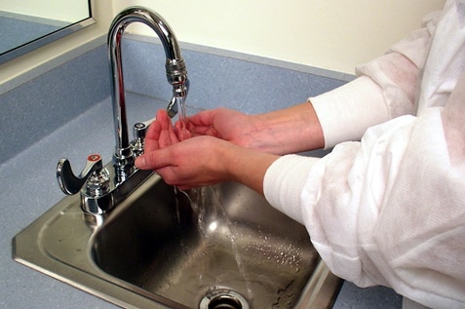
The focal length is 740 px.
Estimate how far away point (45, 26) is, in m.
1.04
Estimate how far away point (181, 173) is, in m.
0.89
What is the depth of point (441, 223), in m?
0.64
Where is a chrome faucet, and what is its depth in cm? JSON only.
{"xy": [127, 151], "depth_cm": 93.3}
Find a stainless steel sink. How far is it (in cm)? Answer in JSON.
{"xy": [182, 251], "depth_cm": 102.0}
